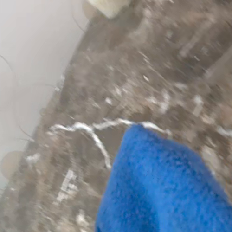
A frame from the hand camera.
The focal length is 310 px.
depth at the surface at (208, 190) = 74 mm.
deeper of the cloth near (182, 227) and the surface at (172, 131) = The surface at (172, 131).
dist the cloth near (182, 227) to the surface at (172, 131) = 189 mm.
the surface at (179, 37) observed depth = 317 mm.
